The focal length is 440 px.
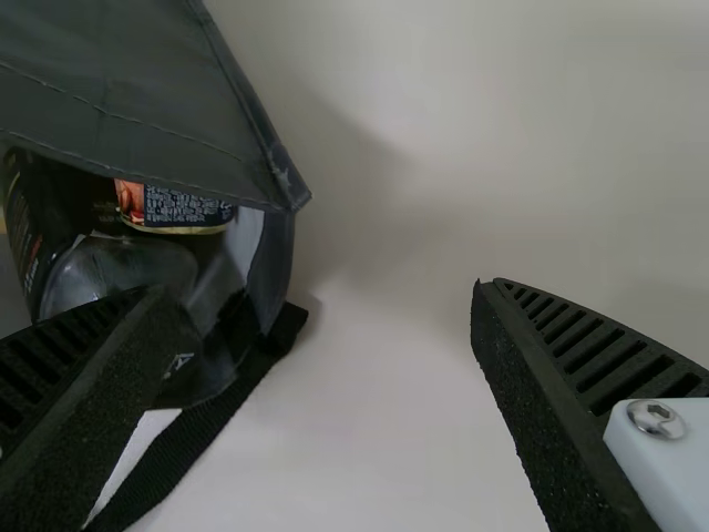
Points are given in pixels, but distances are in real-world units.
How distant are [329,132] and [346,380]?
0.13 metres

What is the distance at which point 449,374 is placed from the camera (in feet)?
0.55

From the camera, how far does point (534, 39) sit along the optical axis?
197mm

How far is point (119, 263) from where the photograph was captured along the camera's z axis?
0.590 feet

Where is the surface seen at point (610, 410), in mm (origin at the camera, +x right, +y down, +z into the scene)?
(40, 23, 68)

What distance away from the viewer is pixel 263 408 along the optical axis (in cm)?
19.7

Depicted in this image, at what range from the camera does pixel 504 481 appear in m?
0.15

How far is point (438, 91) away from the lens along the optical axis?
0.21 m

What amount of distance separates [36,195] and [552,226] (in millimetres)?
230

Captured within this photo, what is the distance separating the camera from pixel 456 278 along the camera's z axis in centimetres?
17.9

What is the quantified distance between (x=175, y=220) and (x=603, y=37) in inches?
7.91

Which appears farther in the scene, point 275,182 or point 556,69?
point 556,69

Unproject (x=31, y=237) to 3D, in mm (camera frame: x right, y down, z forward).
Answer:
(-142, -12, 189)

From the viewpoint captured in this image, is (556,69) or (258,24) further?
(258,24)

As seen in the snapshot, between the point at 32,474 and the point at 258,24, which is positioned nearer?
the point at 32,474

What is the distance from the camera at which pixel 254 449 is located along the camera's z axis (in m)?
0.19

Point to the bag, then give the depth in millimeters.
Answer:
(122, 110), 135 millimeters

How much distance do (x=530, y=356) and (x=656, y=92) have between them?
147mm
